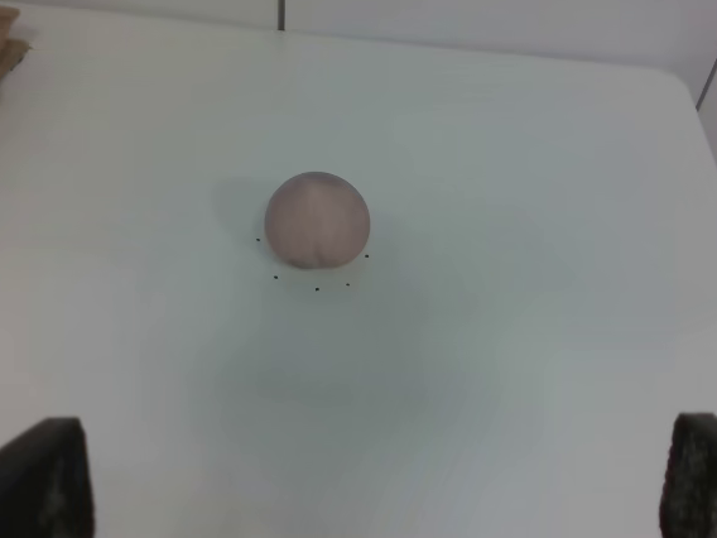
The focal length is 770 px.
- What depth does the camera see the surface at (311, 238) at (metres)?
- I'd estimate 0.483 metres.
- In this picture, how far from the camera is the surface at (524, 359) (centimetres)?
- 47.2 centimetres or so.
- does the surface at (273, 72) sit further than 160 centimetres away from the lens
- No.
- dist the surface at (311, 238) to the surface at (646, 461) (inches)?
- I'd say 9.2 inches.
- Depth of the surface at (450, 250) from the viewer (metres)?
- Looks like 0.531 metres.
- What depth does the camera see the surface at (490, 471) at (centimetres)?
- 41.9 centimetres.
